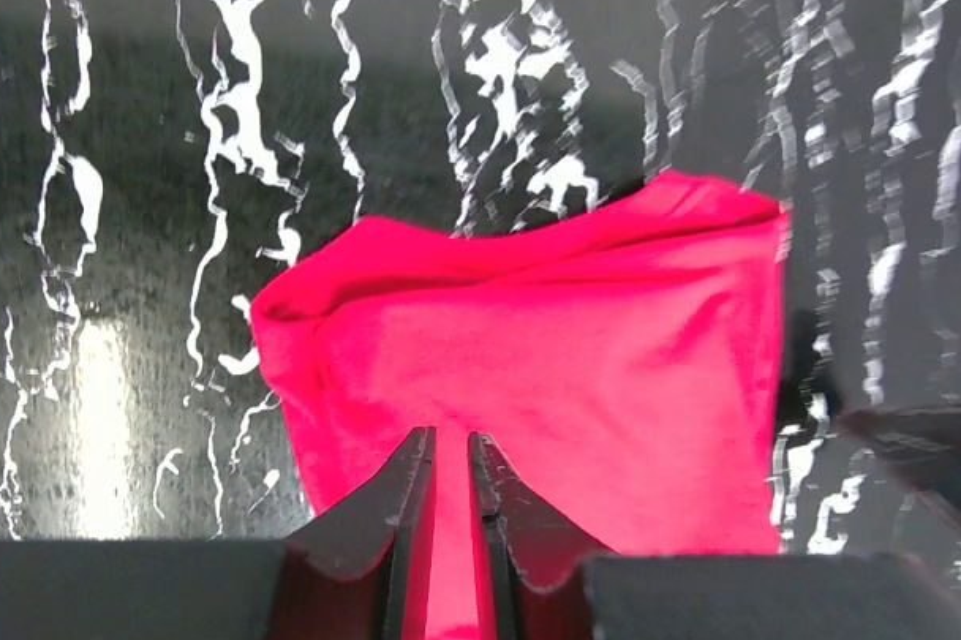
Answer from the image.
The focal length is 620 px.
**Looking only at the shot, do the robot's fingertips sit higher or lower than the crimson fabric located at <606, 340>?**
In the shot, the robot's fingertips appear lower than the crimson fabric located at <606, 340>.

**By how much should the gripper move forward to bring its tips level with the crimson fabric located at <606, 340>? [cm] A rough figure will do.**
Looks like 9 cm.

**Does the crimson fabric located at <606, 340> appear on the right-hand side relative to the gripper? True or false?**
True.

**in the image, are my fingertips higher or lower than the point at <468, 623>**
The fingertips are higher in the image.

